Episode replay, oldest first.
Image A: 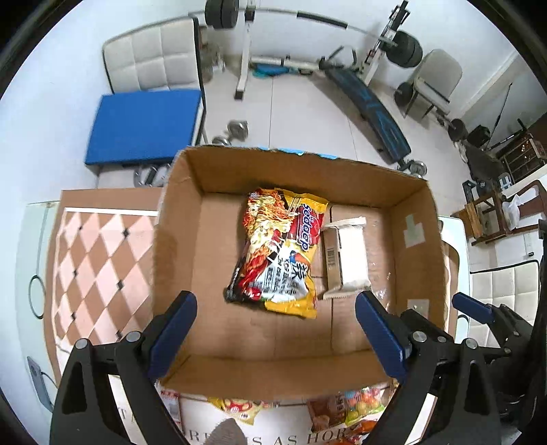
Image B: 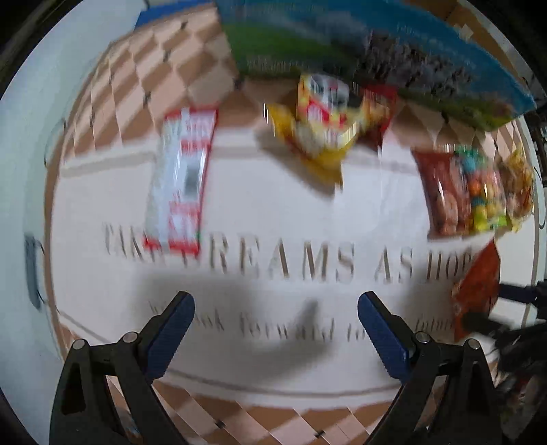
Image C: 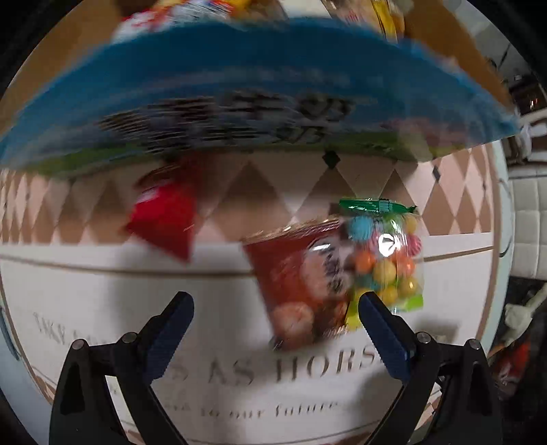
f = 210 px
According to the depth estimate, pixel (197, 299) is 0.136 meters from the camera.
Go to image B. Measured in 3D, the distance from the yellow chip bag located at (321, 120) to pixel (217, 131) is 0.096 meters.
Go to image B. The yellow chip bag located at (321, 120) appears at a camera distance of 0.148 meters.
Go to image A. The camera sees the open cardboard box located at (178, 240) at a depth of 0.213 meters.
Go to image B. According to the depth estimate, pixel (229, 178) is 0.180 meters from the camera.
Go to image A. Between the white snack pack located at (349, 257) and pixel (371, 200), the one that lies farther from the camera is pixel (371, 200).
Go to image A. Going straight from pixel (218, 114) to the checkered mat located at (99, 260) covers 1.281 meters.
